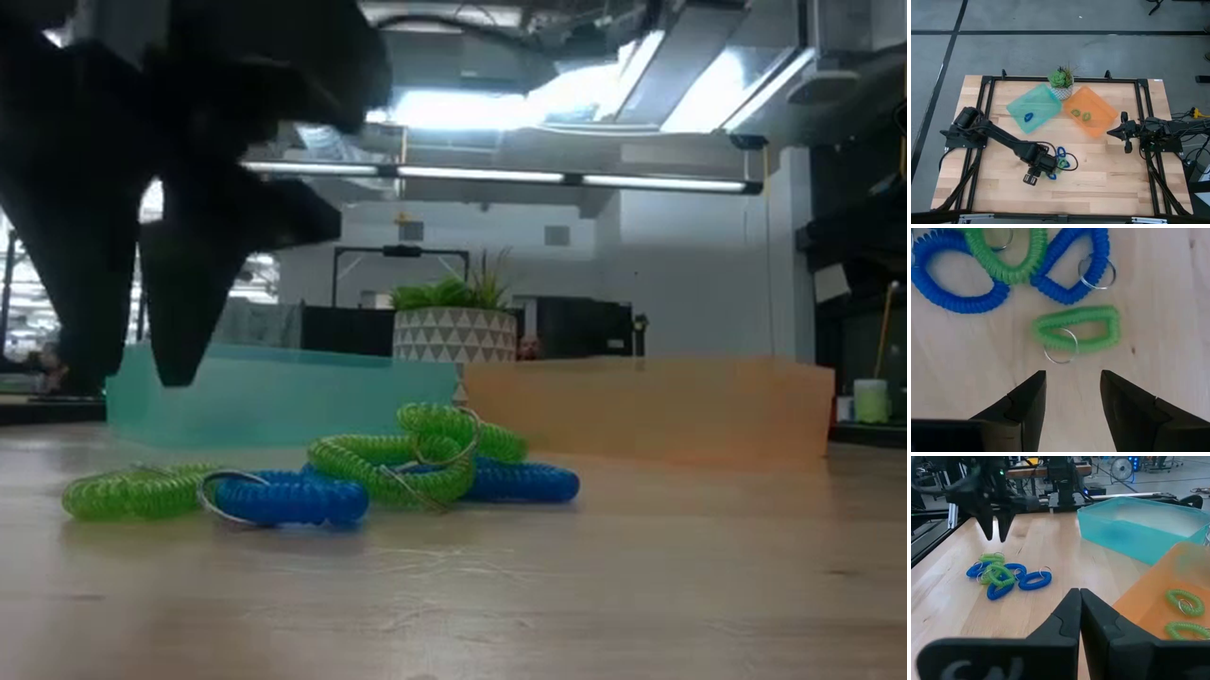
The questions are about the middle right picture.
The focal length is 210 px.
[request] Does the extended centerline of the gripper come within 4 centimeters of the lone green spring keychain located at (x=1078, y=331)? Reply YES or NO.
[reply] YES
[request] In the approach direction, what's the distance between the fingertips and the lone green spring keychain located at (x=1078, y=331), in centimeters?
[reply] ~3.6 centimeters
